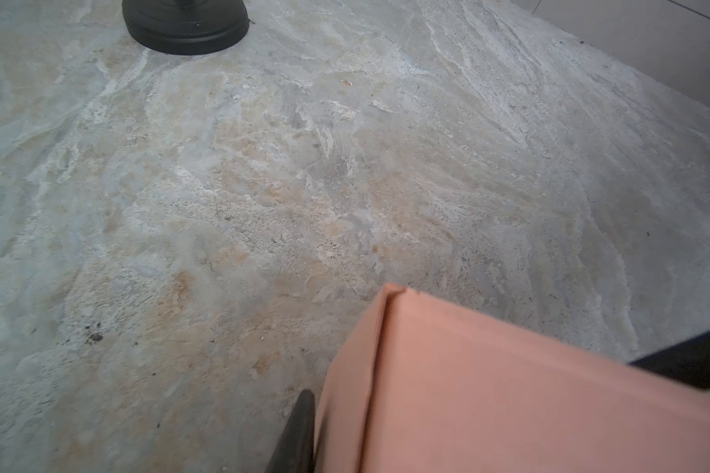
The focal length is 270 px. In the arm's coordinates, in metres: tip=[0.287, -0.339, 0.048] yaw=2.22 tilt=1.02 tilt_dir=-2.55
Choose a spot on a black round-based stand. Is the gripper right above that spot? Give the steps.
Black round-based stand: at (178, 25)
Spot straight below the gripper: (317, 409)
Offset right in the image ≈ -0.131 m
Offset up in the image ≈ 0.285 m
Image right, in the arm's axes = (cos(yaw), sin(yaw)) = (cos(2.22), sin(2.22)) = (-0.605, 0.797)
Image up, in the arm's axes = (-sin(yaw), cos(yaw)) = (-0.797, -0.605)
Move = offset right * image right + offset up * image up = -0.131 * (-0.605, 0.797) + 0.285 * (-0.797, -0.605) = (-0.148, -0.277) m
New position = tip + move = (0.287, -0.339) + (-0.148, -0.277) = (0.139, -0.616) m
Length of the move = sqrt((-0.148)^2 + (-0.277)^2) = 0.314 m
Lined up (within 0.02 m)? 0.314 >= 0.02, so no
